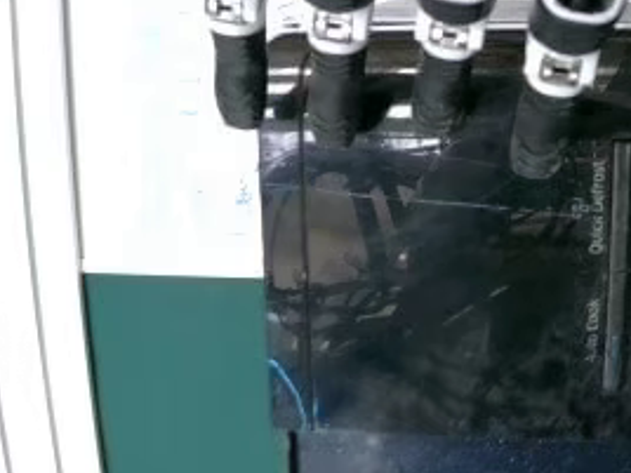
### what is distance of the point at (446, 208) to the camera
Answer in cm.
Estimated at 21.6 centimetres.

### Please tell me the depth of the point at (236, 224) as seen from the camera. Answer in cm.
Roughly 69.7 centimetres from the viewpoint.

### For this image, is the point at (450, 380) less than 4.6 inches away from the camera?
Nope.

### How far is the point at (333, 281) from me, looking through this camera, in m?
Roughly 0.230 metres.

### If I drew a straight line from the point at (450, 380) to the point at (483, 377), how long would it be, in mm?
They're about 9 millimetres apart.

